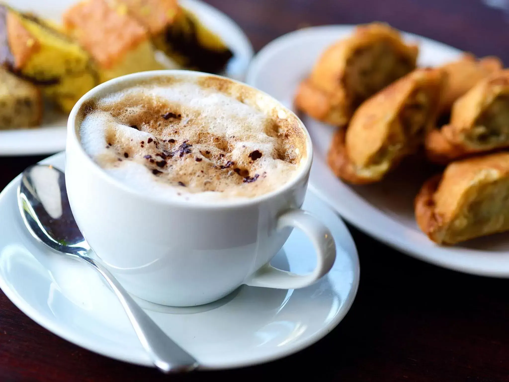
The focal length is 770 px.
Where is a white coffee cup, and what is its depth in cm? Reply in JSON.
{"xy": [187, 227], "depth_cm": 27.1}
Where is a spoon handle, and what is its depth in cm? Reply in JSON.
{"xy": [148, 329], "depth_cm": 27.6}
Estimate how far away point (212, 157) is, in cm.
30.0
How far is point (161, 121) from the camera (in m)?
0.313
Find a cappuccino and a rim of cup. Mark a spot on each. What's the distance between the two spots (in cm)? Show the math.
Cappuccino: pixel (195, 138), depth ≈ 30.6 cm
Rim of cup: pixel (155, 197), depth ≈ 26.6 cm
Offset across the image ≈ 2.5 cm
Depth offset = 30.6 − 26.6 = 4.0 cm
Distance = √(offset across the image² + depth offset²) = √(2.5² + 4.0²) = 4.7 cm
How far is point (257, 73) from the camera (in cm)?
47.4
